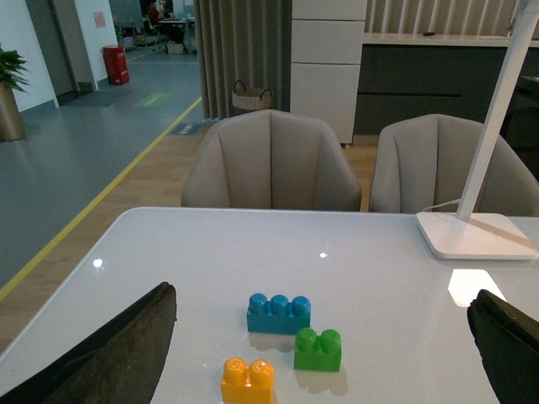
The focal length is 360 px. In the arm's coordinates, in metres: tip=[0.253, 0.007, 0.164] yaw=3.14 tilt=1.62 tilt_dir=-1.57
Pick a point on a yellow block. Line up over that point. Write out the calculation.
Yellow block: at (246, 380)
Spot straight below the gripper: below the picture
Error right in the picture ≈ -0.052 m
Error up in the picture ≈ 0.213 m
Picture right, in the arm's axes = (cos(yaw), sin(yaw)) = (cos(3.14), sin(3.14)) = (-1.000, 0.002)
Picture up, in the arm's axes = (-sin(yaw), cos(yaw)) = (-0.002, -1.000)
Move = error right × picture right + error up × picture up = -0.052 × (-1.000, 0.002) + 0.213 × (-0.002, -1.000) = (0.052, -0.213) m
Goal = tip + move = (0.253, 0.007) + (0.052, -0.213) = (0.305, -0.206) m
Length of the move = √(0.052² + (-0.213)²) = 0.219 m
Lined up to begin with (within 0.02 m)? 0.219 ≥ 0.02, so no
